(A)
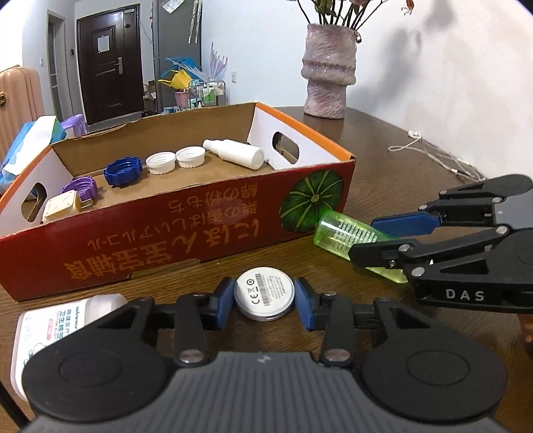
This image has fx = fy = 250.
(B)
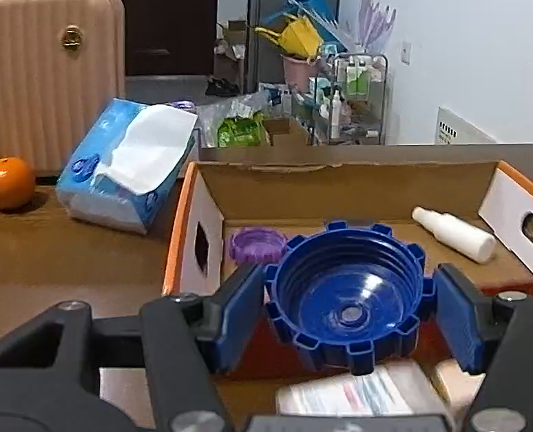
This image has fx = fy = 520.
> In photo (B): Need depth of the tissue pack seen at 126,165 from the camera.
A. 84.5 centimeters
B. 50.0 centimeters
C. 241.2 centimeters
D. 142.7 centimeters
B
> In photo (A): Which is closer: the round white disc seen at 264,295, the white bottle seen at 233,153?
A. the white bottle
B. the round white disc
B
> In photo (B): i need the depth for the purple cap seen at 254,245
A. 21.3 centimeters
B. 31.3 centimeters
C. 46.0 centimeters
C
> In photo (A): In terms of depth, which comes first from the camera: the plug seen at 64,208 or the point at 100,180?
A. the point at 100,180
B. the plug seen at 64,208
B
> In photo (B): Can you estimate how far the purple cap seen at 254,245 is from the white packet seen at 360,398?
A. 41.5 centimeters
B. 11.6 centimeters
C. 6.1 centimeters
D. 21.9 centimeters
D
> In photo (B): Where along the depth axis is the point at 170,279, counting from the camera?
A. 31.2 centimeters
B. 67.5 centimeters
A
